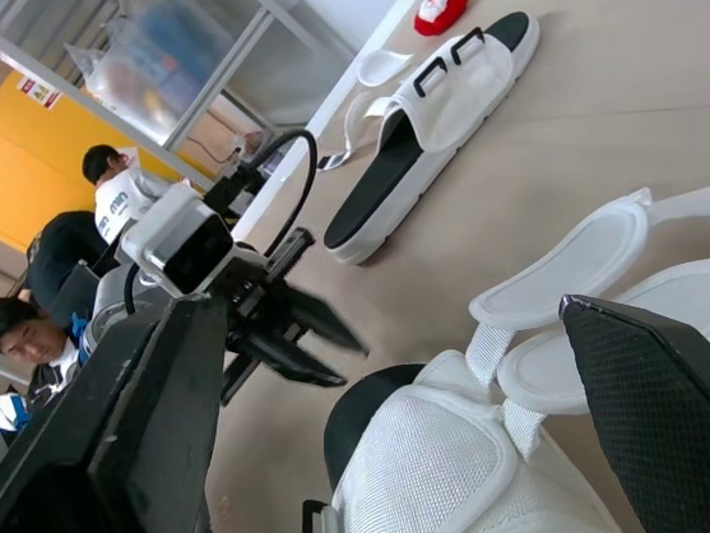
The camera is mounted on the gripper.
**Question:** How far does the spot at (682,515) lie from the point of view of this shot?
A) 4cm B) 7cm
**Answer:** B

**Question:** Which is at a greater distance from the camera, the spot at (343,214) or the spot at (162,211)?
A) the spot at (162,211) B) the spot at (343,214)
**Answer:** B

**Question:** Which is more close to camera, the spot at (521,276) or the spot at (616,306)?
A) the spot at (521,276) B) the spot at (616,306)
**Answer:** B

